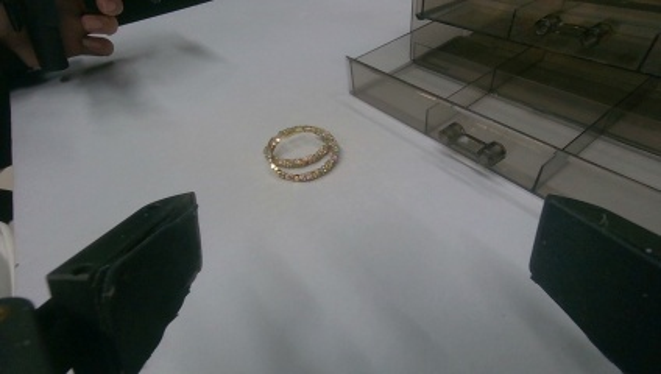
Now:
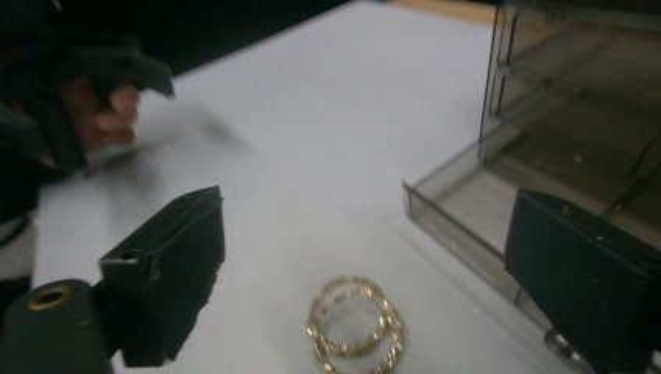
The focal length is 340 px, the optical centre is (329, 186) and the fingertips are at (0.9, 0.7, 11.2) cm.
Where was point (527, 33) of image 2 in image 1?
out of view
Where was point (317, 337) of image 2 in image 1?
[272, 157]
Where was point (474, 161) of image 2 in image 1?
[406, 53]
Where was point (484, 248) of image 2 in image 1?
[408, 86]
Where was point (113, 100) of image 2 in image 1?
[99, 3]
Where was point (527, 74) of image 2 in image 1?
out of view
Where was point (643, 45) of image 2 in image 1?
out of view
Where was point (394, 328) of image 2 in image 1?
[332, 151]
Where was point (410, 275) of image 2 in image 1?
[349, 124]
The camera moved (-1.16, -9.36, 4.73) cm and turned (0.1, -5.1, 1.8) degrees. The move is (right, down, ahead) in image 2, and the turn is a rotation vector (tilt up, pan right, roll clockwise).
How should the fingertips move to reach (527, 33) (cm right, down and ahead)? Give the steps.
Same point in image 1: out of view, so can't triangulate
Estimated depth ≈ 16.7 cm
Right of the camera = (x − centre x) × depth ÷ focal length = (527 − 329) × 16.7 ÷ 340 = 9.7 cm
Down from the camera = (y − centre y) × depth ÷ focal length = (33 − 186) × 16.7 ÷ 340 = -7.5 cm
Offset = (right, down, depth) − fingertips = (9.7, -7.5, 16.7) − (0.9, 0.7, 11.2) = (8.8, -8.2, 5.5) cm
Between the fingers? no
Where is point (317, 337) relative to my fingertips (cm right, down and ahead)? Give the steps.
Same point in image 1: (272, 157)
Lens distortion: small
Corrected for the turn = (272, 157) rotated by (-0.1, 5.1, -1.8) degrees = (302, 159)
Shift in y = 159 − 337 = -178 px
Pixels from centre = 159 − 186 = -27 px
Depth = (focal length × move down − pixels from centre × move ahead) ÷ shift = (340 × (-9.36) − (-27) × 4.73) ÷ (-178) = (-3182.4 − (-127.71)) ÷ (-178) = -3054.69 ÷ (-178) = 17.2 cm
Right of the camera = (x − centre x) × depth ÷ focal length = (317 − 329) × 17.2 ÷ 340 = -0.6 cm
Down from the camera = (y − centre y) × depth ÷ focal length = (337 − 186) × 17.2 ÷ 340 = 7.6 cm
Offset = (right, down, depth) − fingertips = (-0.6, 7.6, 17.2) − (0.9, 0.7, 11.2) = (-1.5, 6.9, 6.0) cm
Between the fingers? no
